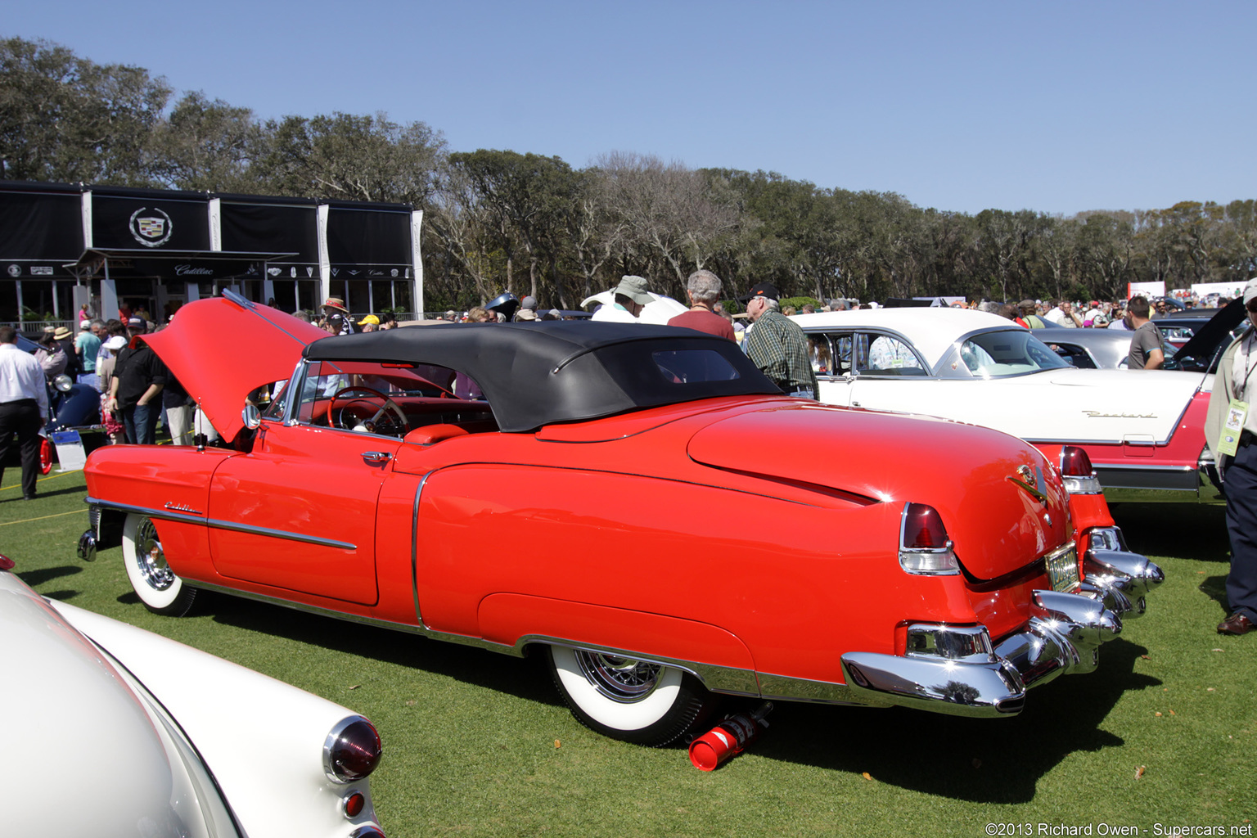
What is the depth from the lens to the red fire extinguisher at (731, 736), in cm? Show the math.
Edges: (691, 762), (773, 705)
Real size parallel to the image plane ≈ 37.2 cm
Size in pixels = √((773 − 691)² + (762 − 705)²) = 100 px
Focal length ≈ 870 px
Depth = focal length × real size / size in pixels = 870 × 37.2 / 100 = 323.6 cm
